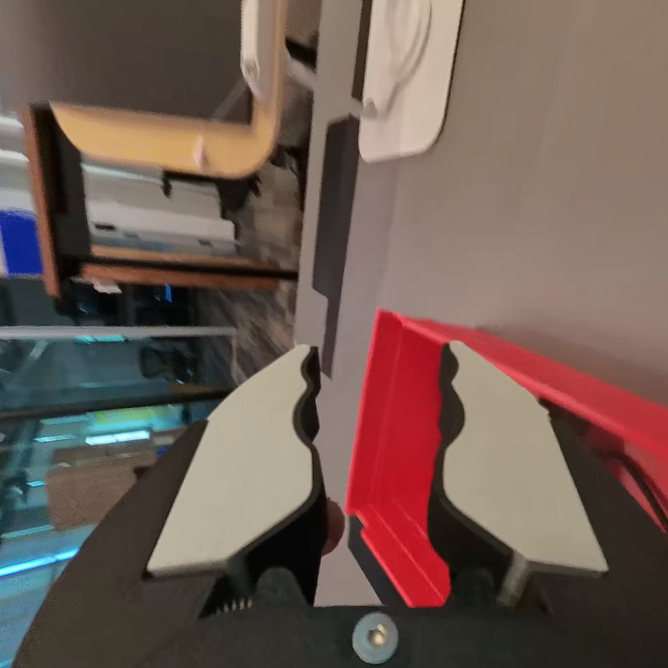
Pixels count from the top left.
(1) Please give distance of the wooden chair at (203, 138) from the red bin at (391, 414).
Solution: Approximately 300mm
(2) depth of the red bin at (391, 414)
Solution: Approximately 343mm
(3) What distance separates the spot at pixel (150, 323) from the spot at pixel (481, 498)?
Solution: Approximately 5768mm
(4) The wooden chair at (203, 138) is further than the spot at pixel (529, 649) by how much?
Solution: Approximately 334mm
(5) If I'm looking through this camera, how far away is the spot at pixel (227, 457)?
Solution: Approximately 81mm
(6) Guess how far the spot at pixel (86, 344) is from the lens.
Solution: Approximately 4969mm
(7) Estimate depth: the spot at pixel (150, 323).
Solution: Approximately 5315mm
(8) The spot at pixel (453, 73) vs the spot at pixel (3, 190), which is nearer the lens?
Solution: The spot at pixel (453, 73)
